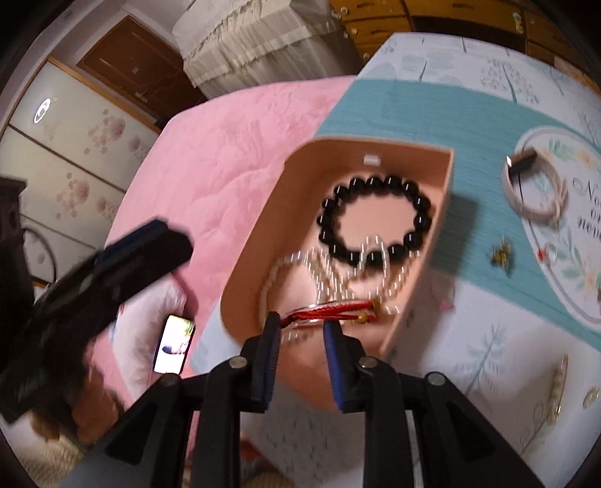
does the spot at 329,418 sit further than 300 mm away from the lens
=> No.
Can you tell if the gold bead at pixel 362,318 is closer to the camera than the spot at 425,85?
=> Yes.
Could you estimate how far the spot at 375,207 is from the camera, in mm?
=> 179 mm.
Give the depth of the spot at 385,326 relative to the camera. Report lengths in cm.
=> 14.9 cm.
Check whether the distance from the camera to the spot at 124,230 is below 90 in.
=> Yes.
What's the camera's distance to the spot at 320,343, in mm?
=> 169 mm.
